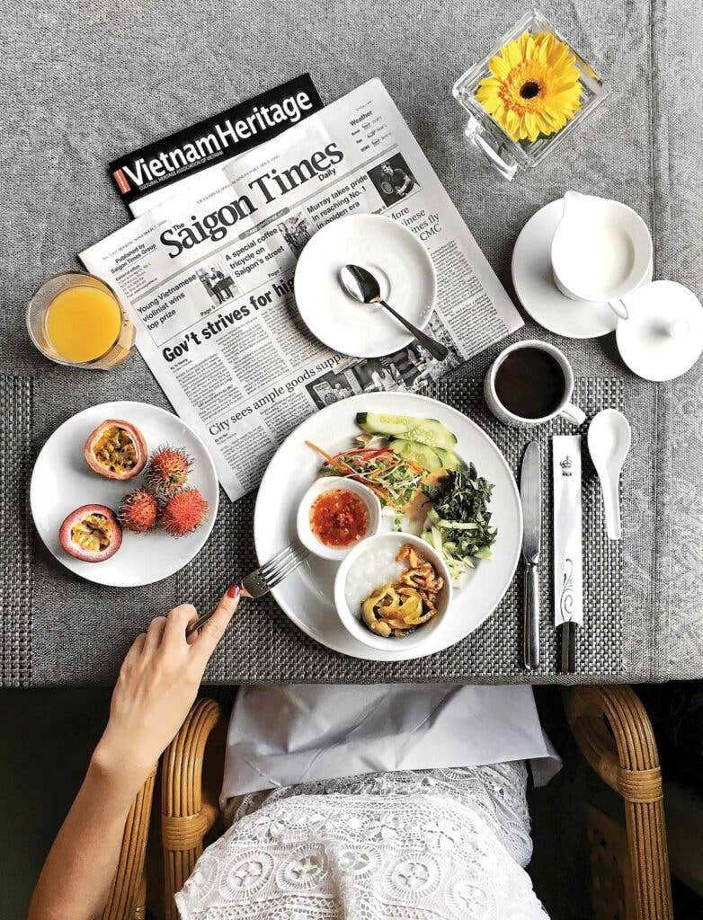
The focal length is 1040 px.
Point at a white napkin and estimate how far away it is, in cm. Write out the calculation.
Pixel: (378, 730)
Endpoints: (229, 738), (538, 725)
Span in the image = √((538 - 229)² + (738 - 725)²) = 309 px
Actual span ≈ 33.0 cm
Distance from the camera = focal length · actual span / span in the image = 1040 · 33.0 / 309 = 111.1 cm
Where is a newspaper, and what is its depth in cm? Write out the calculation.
Pixel: (250, 267)
Endpoints: (155, 370), (438, 182)
Span in the image = √((438 - 155)² + (370 - 182)²) = 340 px
Actual span ≈ 33.0 cm
Distance from the camera = focal length · actual span / span in the image = 1040 · 33.0 / 340 = 100.9 cm
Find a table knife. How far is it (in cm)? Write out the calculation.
Pixel: (531, 551)
Endpoints: (531, 441), (531, 667)
Span in the image = 667 - 441 = 226 px
Actual span ≈ 21.6 cm
Distance from the camera = focal length · actual span / span in the image = 1040 · 21.6 / 226 = 99.4 cm
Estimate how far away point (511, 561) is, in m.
0.982
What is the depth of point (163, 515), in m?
0.964
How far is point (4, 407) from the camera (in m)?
0.981
